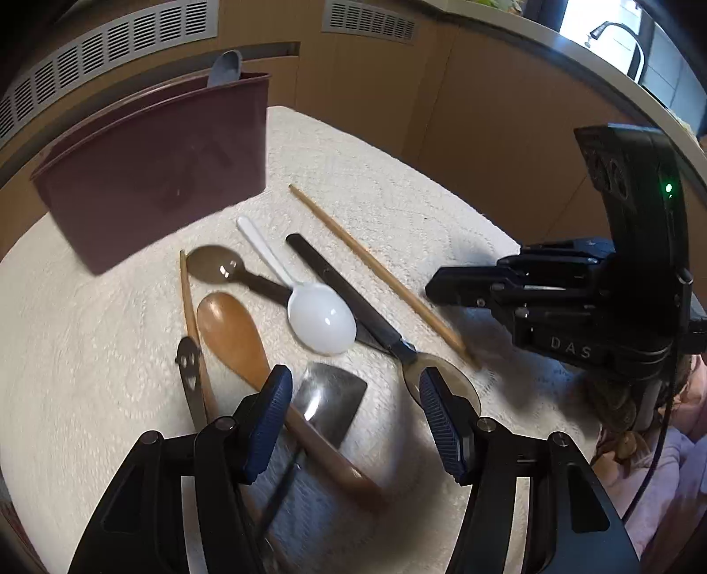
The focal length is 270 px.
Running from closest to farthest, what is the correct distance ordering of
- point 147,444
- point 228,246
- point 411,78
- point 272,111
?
point 147,444, point 228,246, point 272,111, point 411,78

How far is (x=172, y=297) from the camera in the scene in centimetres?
14.6

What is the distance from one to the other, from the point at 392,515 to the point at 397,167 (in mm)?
305

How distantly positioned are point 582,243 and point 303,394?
0.205m

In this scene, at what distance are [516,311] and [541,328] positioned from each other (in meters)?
0.015

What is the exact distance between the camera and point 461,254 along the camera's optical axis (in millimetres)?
207

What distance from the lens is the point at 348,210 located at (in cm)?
21.4

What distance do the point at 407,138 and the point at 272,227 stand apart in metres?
0.722

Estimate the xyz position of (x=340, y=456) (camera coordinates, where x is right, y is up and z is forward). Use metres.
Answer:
(-0.007, -0.075, 0.113)

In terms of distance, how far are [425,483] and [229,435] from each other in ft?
0.324

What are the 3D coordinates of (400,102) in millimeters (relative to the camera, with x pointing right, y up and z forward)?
(122, 523, 580)

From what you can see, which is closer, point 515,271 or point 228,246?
point 515,271

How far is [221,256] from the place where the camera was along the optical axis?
0.168 meters

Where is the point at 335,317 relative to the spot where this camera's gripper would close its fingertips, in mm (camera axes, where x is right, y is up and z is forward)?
(-10, 24, 18)

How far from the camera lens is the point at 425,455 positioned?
119 millimetres

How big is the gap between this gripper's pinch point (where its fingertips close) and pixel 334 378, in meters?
0.013

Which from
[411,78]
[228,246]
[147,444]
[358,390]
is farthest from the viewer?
[411,78]

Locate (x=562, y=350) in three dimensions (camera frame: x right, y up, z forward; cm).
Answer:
(9.2, -2.3, 9.3)

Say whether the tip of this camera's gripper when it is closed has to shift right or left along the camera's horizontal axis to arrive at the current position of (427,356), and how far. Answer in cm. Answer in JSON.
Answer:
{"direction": "right", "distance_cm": 4.2}

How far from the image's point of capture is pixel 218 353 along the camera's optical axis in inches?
5.07

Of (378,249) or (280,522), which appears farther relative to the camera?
(378,249)

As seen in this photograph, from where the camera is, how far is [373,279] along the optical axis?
0.583 ft

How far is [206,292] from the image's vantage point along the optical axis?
0.152 meters

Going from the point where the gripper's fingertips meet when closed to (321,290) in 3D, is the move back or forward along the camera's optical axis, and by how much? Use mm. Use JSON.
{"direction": "forward", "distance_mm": 24}

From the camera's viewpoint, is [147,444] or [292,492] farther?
[292,492]

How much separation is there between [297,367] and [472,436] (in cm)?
9.5

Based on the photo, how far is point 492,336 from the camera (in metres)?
0.165
